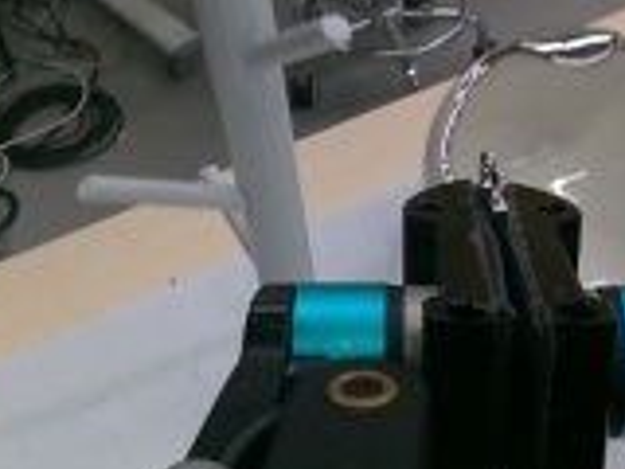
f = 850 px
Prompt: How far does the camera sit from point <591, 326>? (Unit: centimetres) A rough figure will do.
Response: 8

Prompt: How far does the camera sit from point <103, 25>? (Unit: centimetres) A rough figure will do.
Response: 182

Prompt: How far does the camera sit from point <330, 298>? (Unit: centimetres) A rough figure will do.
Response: 9

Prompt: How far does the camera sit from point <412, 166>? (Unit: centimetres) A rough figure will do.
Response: 49

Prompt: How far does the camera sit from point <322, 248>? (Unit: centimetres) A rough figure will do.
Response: 43

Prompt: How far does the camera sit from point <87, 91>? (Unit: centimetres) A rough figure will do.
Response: 160

